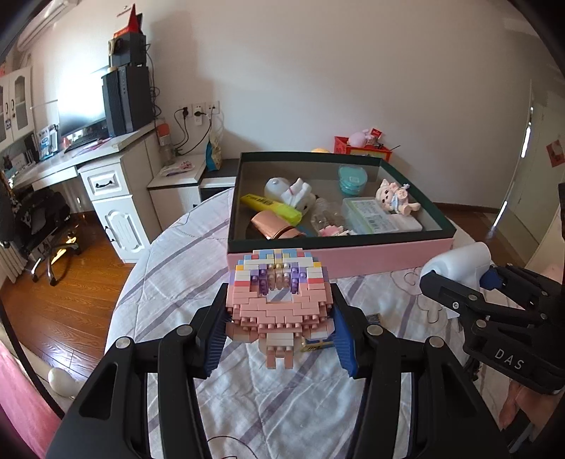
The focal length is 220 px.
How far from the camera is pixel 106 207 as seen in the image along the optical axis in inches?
33.89

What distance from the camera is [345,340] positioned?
0.246 ft

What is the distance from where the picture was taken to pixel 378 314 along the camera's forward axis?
0.181m

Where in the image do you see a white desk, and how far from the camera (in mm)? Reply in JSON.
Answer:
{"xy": [106, 177], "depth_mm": 759}

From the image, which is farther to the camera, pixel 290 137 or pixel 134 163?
pixel 290 137

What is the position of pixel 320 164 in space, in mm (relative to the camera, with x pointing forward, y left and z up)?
(389, -81, 128)

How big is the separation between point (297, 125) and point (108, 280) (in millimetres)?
1535

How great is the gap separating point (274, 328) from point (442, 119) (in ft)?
6.538

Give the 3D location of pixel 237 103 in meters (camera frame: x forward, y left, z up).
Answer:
(1.129, 0.242, 0.771)

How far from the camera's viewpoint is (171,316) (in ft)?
0.594

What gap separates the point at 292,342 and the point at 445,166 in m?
2.157

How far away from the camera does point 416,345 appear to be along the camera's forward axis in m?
0.063

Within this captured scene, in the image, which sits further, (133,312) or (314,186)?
(314,186)

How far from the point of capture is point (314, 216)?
0.931ft

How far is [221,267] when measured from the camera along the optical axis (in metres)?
0.236

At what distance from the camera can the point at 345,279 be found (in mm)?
230

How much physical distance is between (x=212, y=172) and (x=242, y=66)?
67.3 centimetres

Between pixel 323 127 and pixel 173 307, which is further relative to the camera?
pixel 323 127

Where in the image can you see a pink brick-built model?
(279,300)
